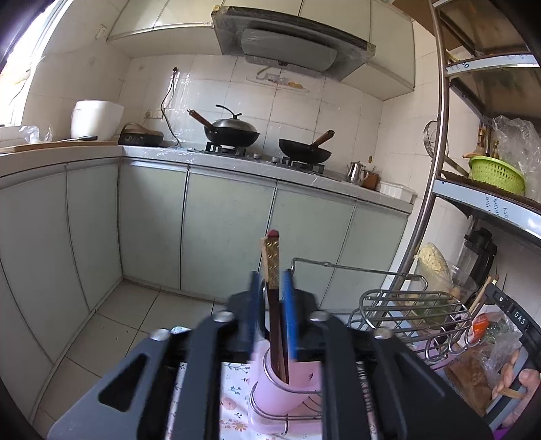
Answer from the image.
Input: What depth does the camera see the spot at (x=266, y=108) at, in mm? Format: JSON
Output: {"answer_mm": 1296}
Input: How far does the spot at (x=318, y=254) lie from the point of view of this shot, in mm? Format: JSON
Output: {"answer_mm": 1020}
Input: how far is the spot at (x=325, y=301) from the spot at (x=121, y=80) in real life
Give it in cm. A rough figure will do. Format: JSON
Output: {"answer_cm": 222}
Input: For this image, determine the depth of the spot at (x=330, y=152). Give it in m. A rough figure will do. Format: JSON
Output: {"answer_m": 1.10}
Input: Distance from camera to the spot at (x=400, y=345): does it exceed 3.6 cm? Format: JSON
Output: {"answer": true}
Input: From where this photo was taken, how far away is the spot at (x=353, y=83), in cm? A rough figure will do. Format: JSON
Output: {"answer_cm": 121}
